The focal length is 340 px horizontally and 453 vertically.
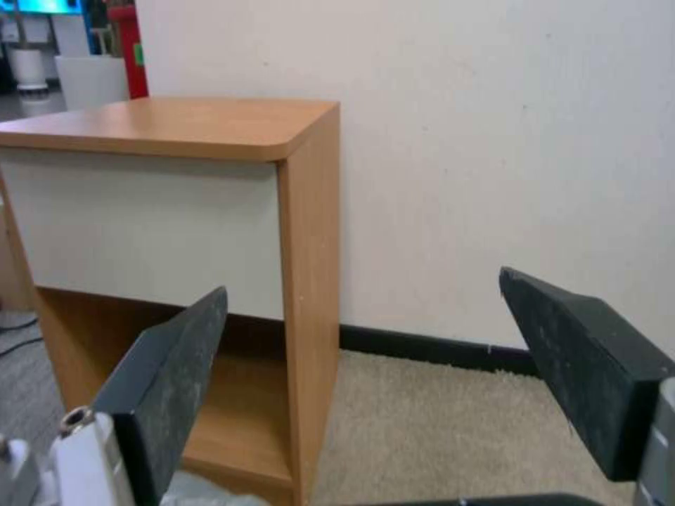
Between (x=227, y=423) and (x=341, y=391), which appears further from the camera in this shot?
(x=341, y=391)

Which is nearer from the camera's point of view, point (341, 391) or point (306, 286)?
point (306, 286)

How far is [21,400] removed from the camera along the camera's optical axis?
70.8 centimetres

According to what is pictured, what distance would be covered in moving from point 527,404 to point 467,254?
28.5 cm

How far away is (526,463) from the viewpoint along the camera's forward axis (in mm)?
652

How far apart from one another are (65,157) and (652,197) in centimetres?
95.9

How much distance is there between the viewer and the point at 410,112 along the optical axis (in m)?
0.667

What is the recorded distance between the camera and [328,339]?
0.660 m

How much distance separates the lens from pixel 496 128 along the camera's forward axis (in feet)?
2.150

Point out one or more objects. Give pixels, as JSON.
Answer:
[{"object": "table", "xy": [176, 126]}]

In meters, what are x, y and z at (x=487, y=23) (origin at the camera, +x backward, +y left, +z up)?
(-0.603, -0.262, 0.309)

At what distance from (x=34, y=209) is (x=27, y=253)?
2.44 inches

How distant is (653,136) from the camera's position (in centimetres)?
62.2

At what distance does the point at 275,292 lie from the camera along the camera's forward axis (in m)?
0.421

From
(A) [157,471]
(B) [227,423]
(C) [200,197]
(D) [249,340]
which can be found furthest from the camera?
(D) [249,340]

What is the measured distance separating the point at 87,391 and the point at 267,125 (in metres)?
0.463

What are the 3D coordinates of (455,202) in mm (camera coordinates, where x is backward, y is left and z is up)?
(-713, -242, 84)

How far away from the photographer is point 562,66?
1.993 ft
